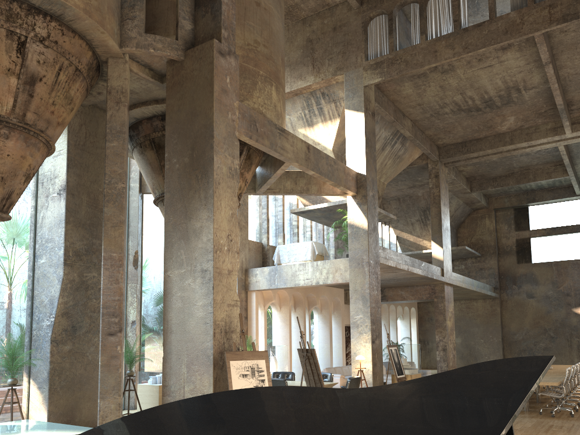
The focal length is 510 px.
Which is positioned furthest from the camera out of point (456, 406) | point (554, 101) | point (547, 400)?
point (554, 101)

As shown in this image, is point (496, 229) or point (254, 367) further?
point (496, 229)

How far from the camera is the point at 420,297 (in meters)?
20.2

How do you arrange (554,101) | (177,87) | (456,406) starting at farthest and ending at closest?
(554,101), (177,87), (456,406)

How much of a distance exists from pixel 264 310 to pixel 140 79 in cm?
961

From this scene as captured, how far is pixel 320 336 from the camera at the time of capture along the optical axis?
20216 millimetres

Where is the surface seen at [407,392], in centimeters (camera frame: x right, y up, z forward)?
(30, -45, 128)

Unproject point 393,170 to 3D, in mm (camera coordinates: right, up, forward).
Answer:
(4028, 1800, 20403)

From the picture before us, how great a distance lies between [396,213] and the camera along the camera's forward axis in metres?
26.9

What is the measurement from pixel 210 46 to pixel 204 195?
7.93ft

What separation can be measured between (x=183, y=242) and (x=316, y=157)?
17.8 ft

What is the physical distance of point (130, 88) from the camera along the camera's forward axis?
33.0 feet

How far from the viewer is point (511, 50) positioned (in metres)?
14.5

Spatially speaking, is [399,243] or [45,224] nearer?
[45,224]

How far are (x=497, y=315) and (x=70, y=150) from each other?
23755mm

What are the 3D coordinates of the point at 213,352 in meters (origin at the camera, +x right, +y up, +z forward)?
(-1.14, -2.00, 7.43)

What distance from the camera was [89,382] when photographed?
985 cm

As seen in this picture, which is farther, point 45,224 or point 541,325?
point 541,325

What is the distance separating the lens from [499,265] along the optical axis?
2784 centimetres

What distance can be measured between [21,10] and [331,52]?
32.6 ft

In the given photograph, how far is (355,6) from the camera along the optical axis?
15569 millimetres

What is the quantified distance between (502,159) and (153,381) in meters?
30.6

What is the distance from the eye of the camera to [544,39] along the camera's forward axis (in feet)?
42.6
